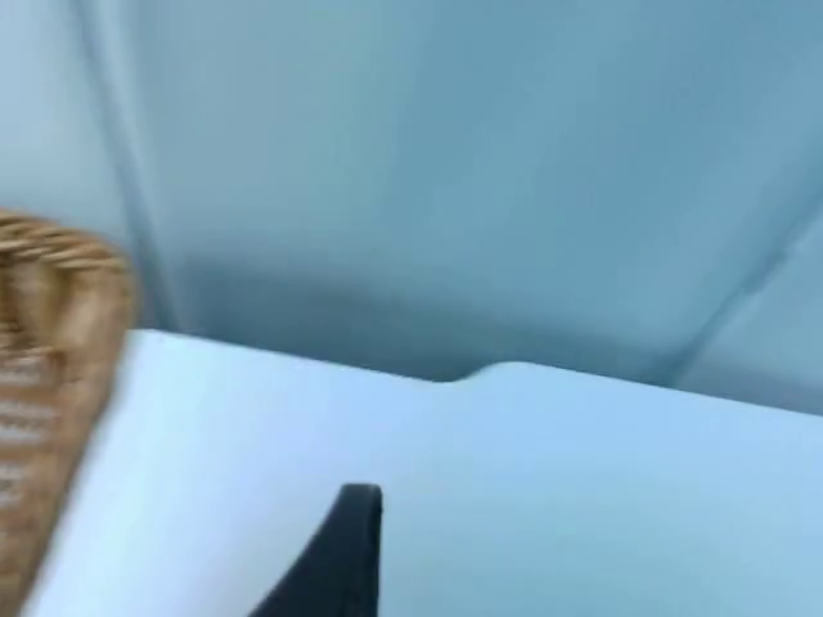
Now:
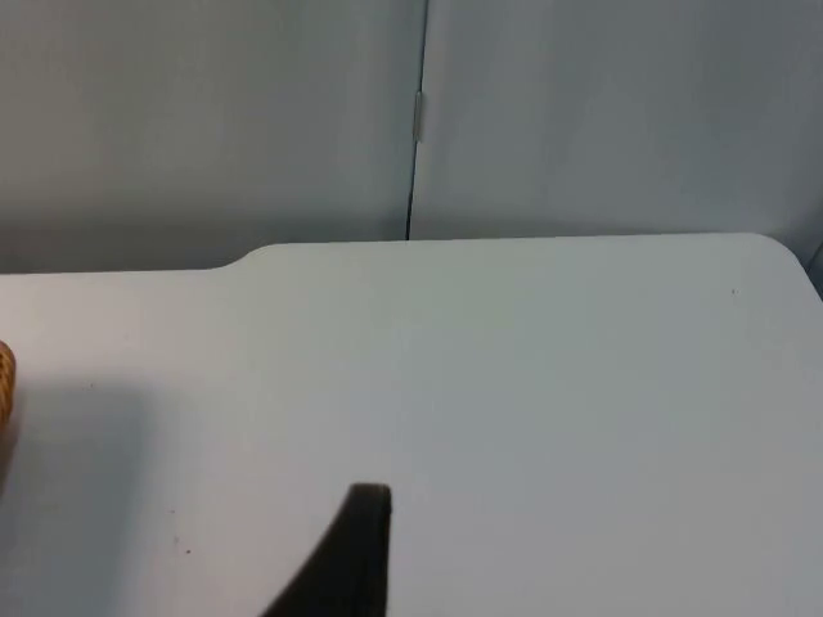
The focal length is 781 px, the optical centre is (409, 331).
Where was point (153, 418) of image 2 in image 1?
hidden
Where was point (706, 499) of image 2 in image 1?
out of view
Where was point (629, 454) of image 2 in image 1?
out of view
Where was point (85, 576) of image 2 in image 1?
out of view
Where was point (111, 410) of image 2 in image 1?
hidden
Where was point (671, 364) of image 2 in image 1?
out of view
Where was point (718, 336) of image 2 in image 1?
out of view
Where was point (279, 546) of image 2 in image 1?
out of view
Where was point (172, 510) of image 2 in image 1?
out of view
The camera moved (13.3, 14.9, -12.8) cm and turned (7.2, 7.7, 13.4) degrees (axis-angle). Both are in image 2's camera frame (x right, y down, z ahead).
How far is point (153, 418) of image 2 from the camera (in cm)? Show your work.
In image 1: hidden, so can't triangulate
Estimated depth ~ 55.3 cm
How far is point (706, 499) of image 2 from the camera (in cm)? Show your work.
In image 1: out of view, so can't triangulate
Estimated depth ~ 53.1 cm
